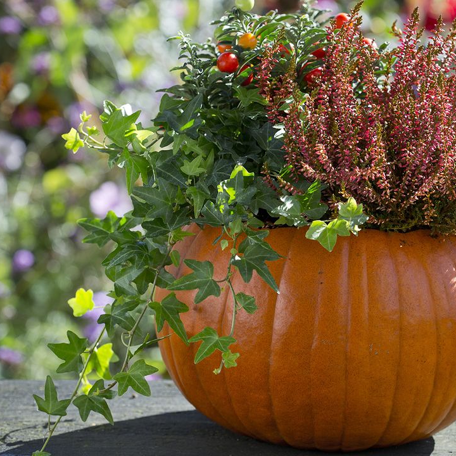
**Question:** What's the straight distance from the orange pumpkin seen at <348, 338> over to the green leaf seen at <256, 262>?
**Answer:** Around 9.8 centimetres

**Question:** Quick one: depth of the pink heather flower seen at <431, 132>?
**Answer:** Around 90.2 centimetres

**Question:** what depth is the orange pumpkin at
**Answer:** Around 93.4 centimetres

